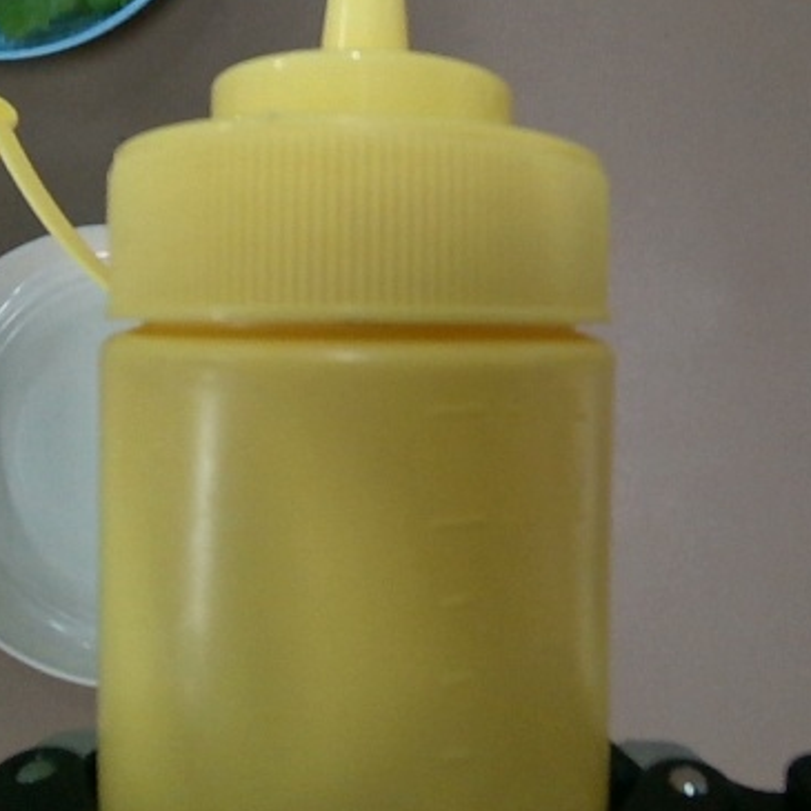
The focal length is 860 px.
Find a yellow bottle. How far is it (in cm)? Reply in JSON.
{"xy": [356, 394], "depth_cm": 7.2}
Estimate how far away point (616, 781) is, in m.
0.112
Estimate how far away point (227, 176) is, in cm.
7.3
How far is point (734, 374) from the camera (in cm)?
37.5
